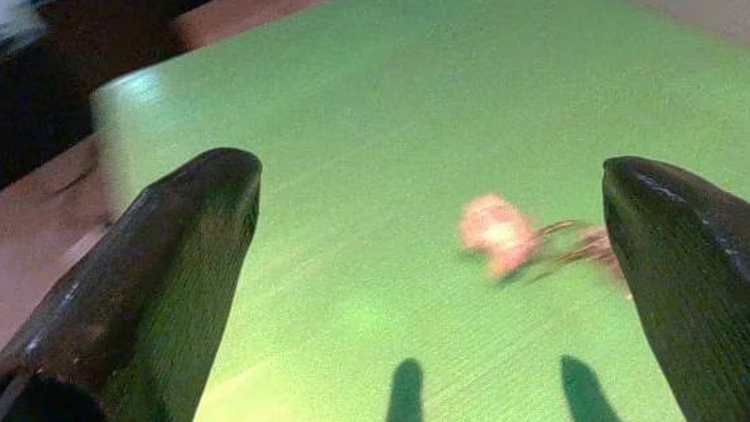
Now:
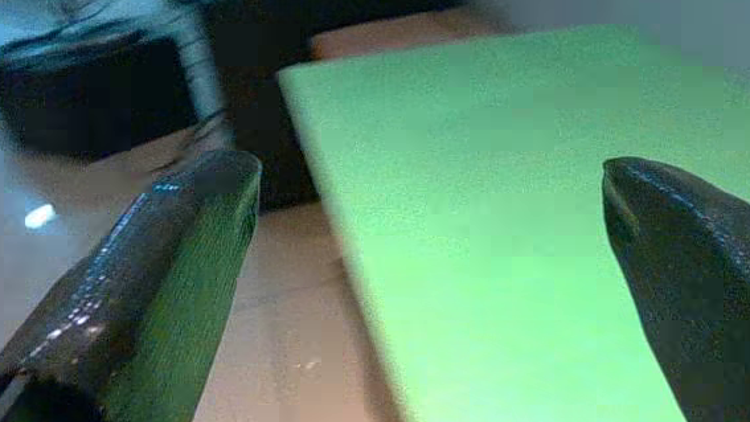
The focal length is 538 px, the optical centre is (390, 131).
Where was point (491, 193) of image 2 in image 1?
[332, 203]
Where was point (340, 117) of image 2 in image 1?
[168, 132]
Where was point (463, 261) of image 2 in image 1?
[292, 306]
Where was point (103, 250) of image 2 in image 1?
on the gripper
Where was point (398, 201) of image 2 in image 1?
hidden
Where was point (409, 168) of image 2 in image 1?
hidden
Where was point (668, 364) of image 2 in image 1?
on the gripper
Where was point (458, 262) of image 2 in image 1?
[285, 309]
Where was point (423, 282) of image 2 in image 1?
[242, 347]
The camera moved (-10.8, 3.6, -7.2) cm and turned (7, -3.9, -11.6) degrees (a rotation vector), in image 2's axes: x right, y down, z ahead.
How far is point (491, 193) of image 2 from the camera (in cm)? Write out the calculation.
Match in image 1: (332, 203)
Lens distortion: small
Corrected for the turn = (332, 203) rotated by (-7, 3.9, 11.6) degrees = (348, 260)
Shift in x = 348 - 491 = -143 px
Pixels from centre = 348 - 390 = -42 px
Depth = (focal length × move right - pixels from centre × move ahead) / shift = (538 × (-10.8) - (-42) × (-7.2)) / (-143) = (-5810.4 - 302.4) / (-143) = -6112.8 / (-143) = 42.7 cm
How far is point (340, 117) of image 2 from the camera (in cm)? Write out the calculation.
Match in image 1: (168, 132)
Lens distortion: small
Corrected for the turn = (168, 132) rotated by (-7, 3.9, 11.6) degrees = (207, 157)
Shift in x = 207 - 340 = -133 px
Pixels from centre = 207 - 390 = -183 px
Depth = (focal length × move right - pixels from centre × move ahead) / shift = (538 × (-10.8) - (-183) × (-7.2)) / (-133) = (-5810.4 - 1317.6) / (-133) = -7128 / (-133) = 53.6 cm
